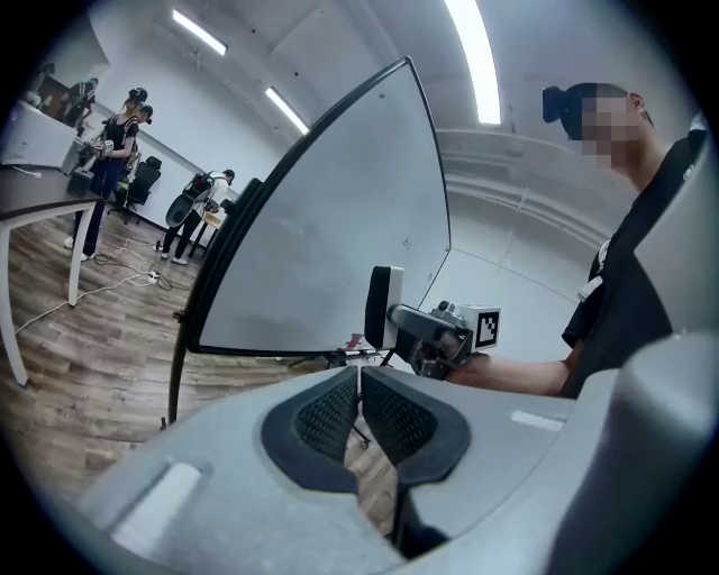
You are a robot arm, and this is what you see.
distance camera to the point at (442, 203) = 33.0in
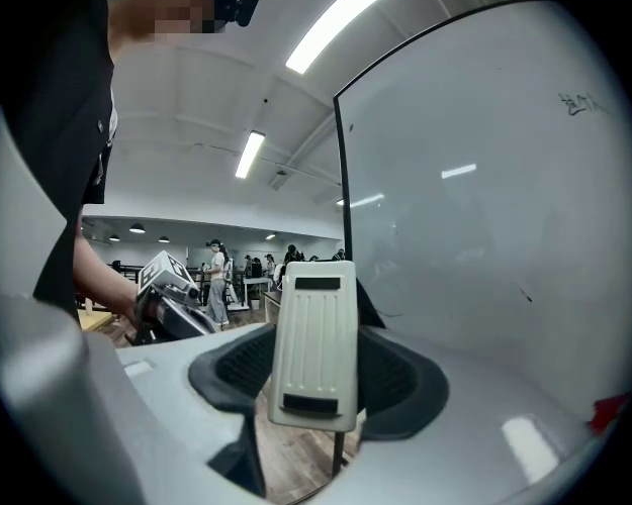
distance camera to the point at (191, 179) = 119.8in
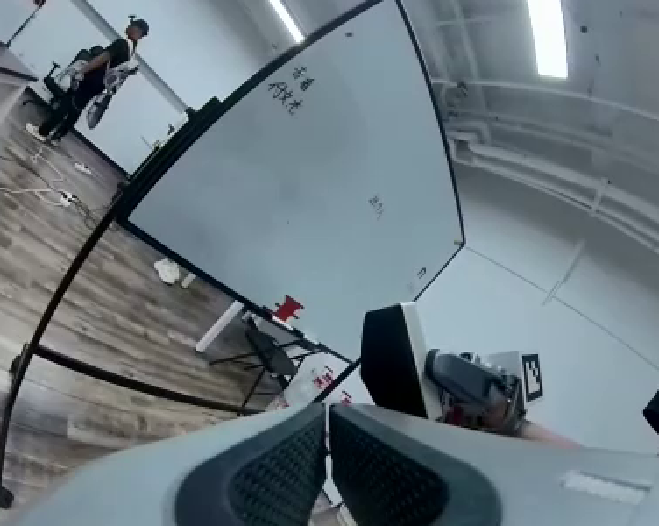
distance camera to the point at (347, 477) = 3.5in
